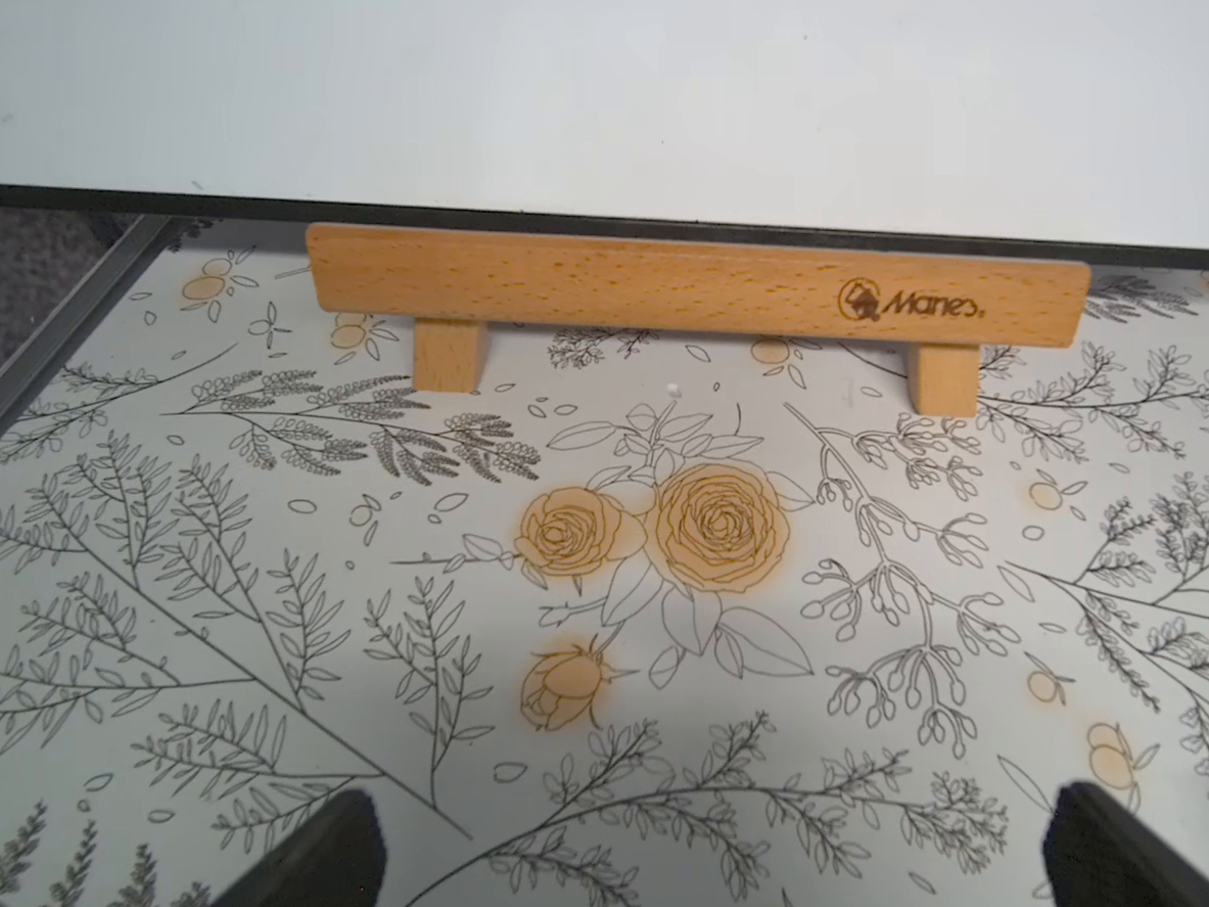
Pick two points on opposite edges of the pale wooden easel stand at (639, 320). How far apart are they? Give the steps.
Real size ≈ 19.2 cm
Edge pixels: (320, 304), (1072, 343)
Apparent size = √((1072 − 320)² + (343 − 304)²) = 753 px
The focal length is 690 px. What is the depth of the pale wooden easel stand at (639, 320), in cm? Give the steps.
Depth = focal length × real size ÷ apparent size = 690 × 19.2 ÷ 753 = 17.6 cm
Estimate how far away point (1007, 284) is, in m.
0.170
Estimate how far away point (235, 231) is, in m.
0.254
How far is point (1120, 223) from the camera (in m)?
0.186
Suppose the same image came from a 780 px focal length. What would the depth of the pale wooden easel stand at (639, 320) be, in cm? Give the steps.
Depth = focal length × real size ÷ apparent size = 780 × 19.2 ÷ 753 = 19.9 cm
